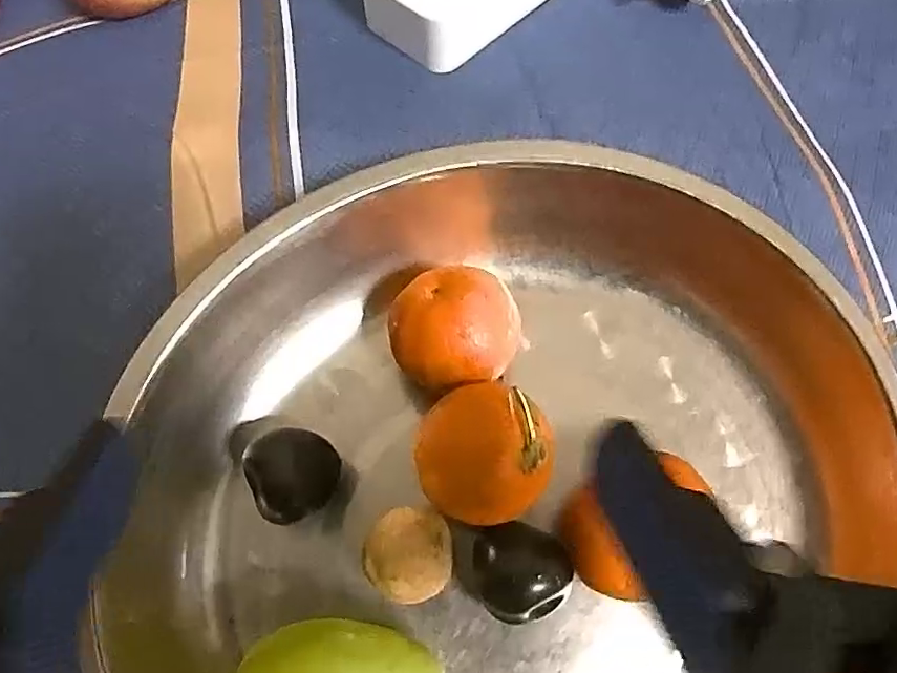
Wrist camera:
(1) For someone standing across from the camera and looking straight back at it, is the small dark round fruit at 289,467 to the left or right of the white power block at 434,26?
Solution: right
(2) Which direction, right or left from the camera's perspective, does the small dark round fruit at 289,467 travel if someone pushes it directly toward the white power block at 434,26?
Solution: right
